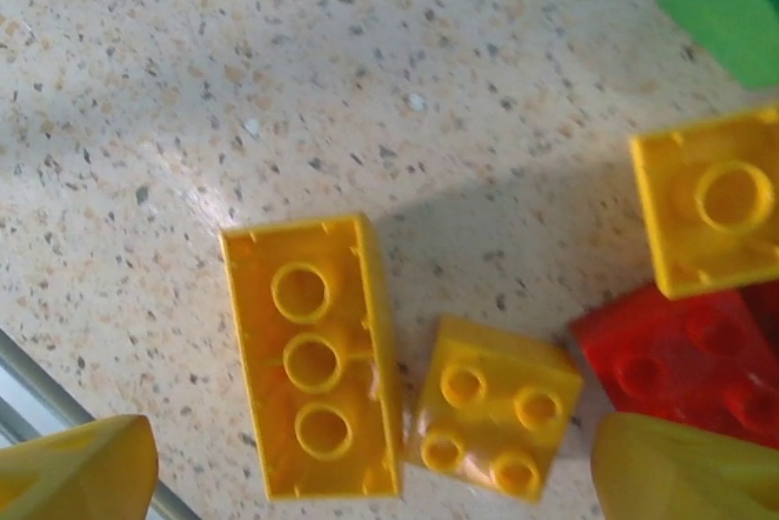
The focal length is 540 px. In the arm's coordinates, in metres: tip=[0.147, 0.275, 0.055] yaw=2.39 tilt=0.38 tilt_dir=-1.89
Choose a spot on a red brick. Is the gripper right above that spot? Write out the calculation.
Red brick: at (687, 367)
Where the gripper would land: (392, 383)
Offset right in the image ~ 0.060 m
Offset up in the image ~ 0.008 m
Image right, in the arm's axes = (cos(yaw), sin(yaw)) = (cos(2.39), sin(2.39)) = (-0.731, 0.683)
Image up, in the arm's axes = (-sin(yaw), cos(yaw)) = (-0.683, -0.731)
Move = offset right * image right + offset up * image up = 0.060 * (-0.731, 0.683) + 0.008 * (-0.683, -0.731) = (-0.049, 0.035) m
Goal = tip + move = (0.147, 0.275) + (-0.049, 0.035) = (0.098, 0.310) m
Distance to move = sqrt((-0.049)**2 + 0.035**2) = 0.060 m
Lined up (within 0.02 m)? 0.060 >= 0.02, so no
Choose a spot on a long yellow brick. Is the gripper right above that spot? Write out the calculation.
Long yellow brick: at (316, 356)
Where the gripper would land: (392, 383)
Offset right in the image ~ -0.018 m
Offset up in the image ~ 0.006 m
Image right, in the arm's axes = (cos(yaw), sin(yaw)) = (cos(2.39), sin(2.39)) = (-0.731, 0.683)
Image up, in the arm's axes = (-sin(yaw), cos(yaw)) = (-0.683, -0.731)
Move = offset right * image right + offset up * image up = -0.018 * (-0.731, 0.683) + 0.006 * (-0.683, -0.731) = (0.009, -0.017) m
Goal = tip + move = (0.147, 0.275) + (0.009, -0.017) = (0.156, 0.258) m
Distance to move = sqrt(0.009**2 + (-0.017)**2) = 0.019 m
Lined up (within 0.02 m)? 0.019 < 0.02, so yes
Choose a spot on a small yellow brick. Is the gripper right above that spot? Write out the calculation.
Small yellow brick: at (494, 408)
Where the gripper would land: (392, 383)
Offset right in the image ~ 0.023 m
Offset up in the image ~ -0.004 m
Image right, in the arm's axes = (cos(yaw), sin(yaw)) = (cos(2.39), sin(2.39)) = (-0.731, 0.683)
Image up, in the arm's axes = (-sin(yaw), cos(yaw)) = (-0.683, -0.731)
Move = offset right * image right + offset up * image up = 0.023 * (-0.731, 0.683) + (-0.004) * (-0.683, -0.731) = (-0.014, 0.019) m
Goal = tip + move = (0.147, 0.275) + (-0.014, 0.019) = (0.133, 0.294) m
Distance to move = sqrt((-0.014)**2 + 0.019**2) = 0.024 m
Lined up (within 0.02 m)? 0.024 >= 0.02, so no
